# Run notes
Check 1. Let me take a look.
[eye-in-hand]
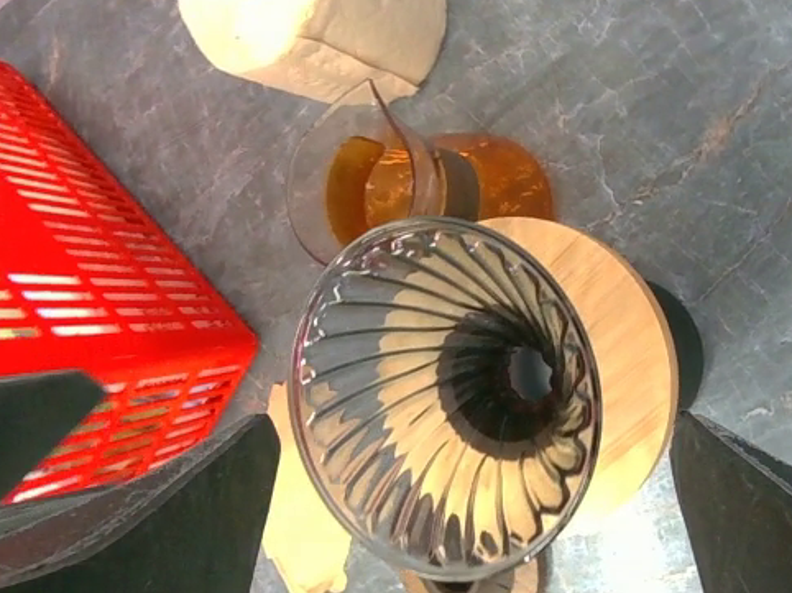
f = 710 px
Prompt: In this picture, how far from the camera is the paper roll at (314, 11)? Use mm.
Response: 338 millimeters

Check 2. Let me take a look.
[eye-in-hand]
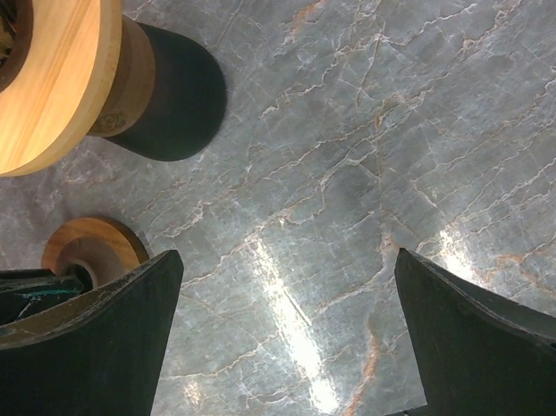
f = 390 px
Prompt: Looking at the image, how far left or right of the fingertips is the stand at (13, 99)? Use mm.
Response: left by 105 millimeters

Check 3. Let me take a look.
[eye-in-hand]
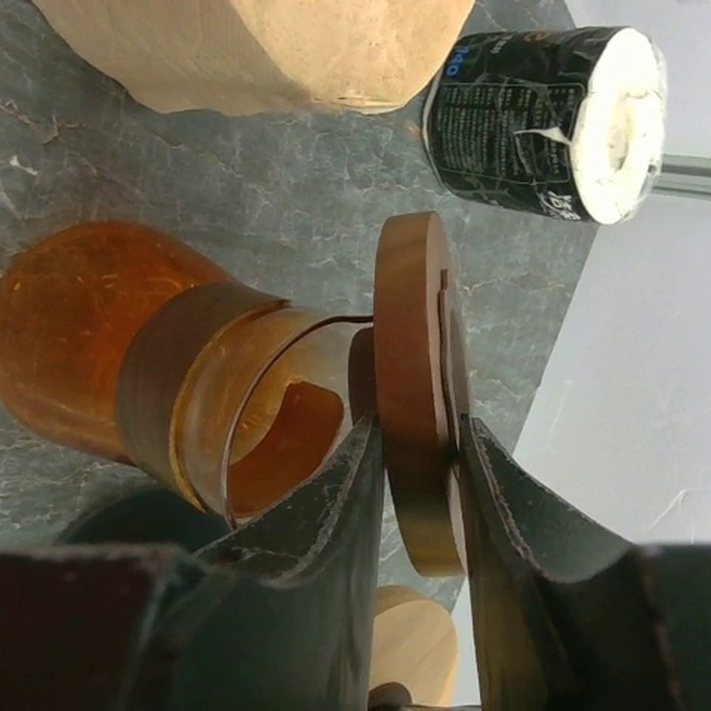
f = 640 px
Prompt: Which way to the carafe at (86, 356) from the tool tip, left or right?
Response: left

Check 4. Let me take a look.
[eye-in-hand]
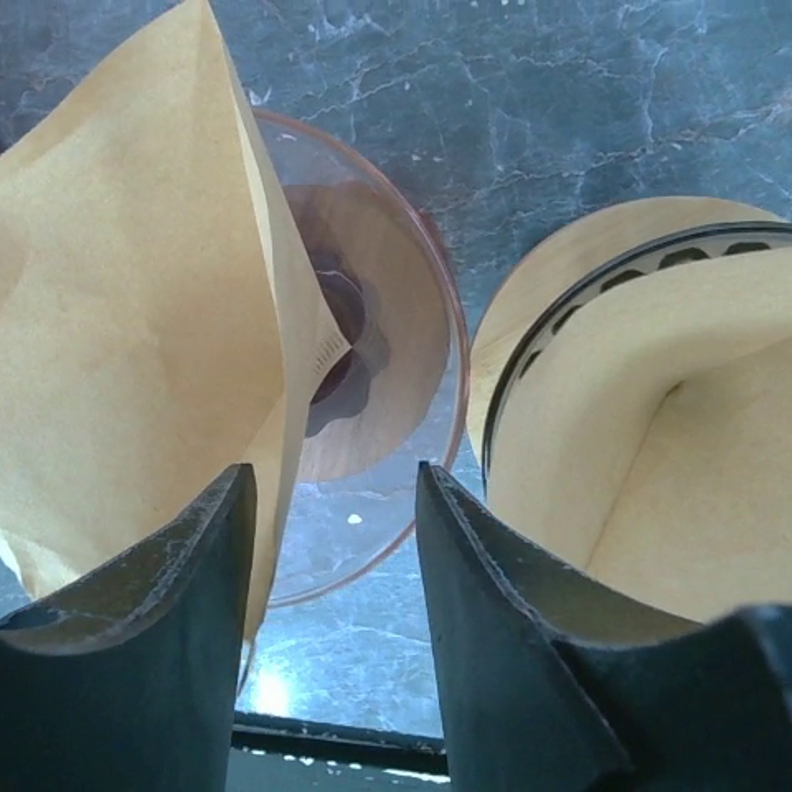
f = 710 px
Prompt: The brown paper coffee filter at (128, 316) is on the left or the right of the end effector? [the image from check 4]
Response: left

